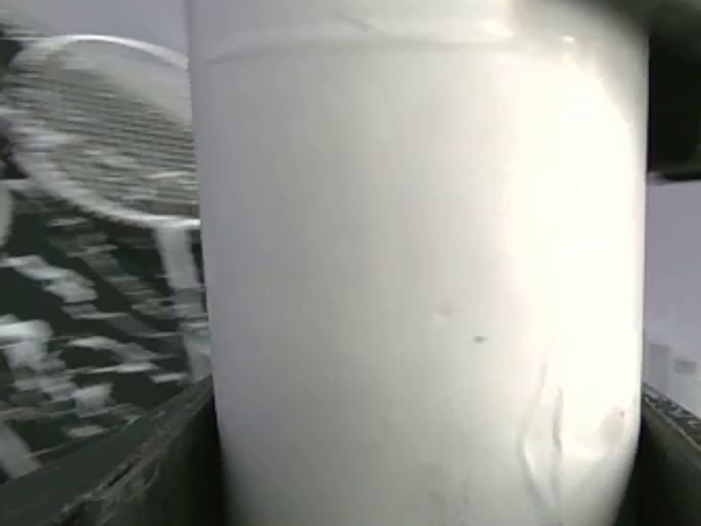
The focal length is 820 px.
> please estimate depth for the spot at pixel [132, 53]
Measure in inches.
29.5 in
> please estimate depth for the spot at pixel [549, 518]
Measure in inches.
4.0 in
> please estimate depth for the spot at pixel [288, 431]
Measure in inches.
4.1 in
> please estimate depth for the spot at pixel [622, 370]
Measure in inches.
4.2 in
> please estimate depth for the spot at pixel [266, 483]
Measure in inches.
4.4 in
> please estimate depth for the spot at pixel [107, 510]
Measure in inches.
3.6 in
